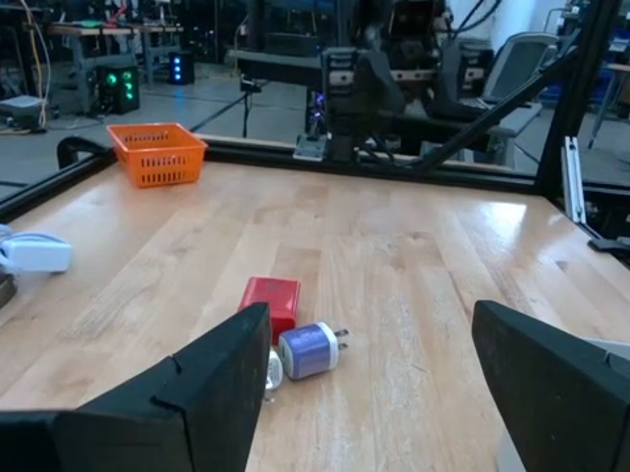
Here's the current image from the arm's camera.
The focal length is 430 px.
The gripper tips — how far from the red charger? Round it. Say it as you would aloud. twenty-four centimetres
